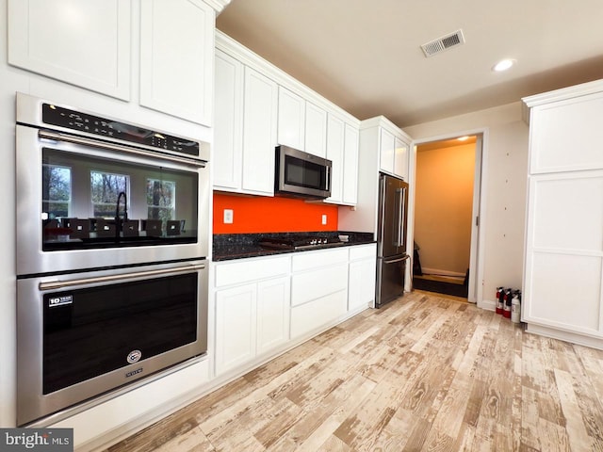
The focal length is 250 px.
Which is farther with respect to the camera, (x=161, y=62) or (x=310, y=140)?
(x=310, y=140)

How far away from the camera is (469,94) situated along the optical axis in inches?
121

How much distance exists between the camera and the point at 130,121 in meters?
1.24

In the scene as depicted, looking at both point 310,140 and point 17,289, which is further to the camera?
point 310,140

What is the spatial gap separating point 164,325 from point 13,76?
1233 mm

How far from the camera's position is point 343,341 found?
2.43 meters

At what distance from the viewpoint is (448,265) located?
216 inches

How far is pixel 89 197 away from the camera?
1116mm

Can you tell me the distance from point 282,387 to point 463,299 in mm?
3320

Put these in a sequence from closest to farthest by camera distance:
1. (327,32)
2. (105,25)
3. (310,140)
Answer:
1. (105,25)
2. (327,32)
3. (310,140)

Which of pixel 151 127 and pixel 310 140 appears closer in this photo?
pixel 151 127

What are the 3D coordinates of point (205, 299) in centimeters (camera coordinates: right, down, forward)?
(-58, 45, 154)

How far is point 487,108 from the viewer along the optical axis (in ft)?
11.3

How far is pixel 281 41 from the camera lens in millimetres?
2230

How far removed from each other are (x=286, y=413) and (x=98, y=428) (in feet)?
3.04

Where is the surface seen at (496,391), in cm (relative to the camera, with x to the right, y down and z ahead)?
(133, 113, 174)

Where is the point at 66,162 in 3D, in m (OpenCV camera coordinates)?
(-0.98, -0.26, 1.06)

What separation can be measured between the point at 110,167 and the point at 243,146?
3.44 ft

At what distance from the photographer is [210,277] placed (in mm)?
1581

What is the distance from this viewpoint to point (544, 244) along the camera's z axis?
2.61 metres

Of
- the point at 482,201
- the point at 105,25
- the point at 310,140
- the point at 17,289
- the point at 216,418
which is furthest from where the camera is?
the point at 482,201

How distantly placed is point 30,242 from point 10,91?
0.57 meters

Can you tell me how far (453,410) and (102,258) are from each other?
2123 mm
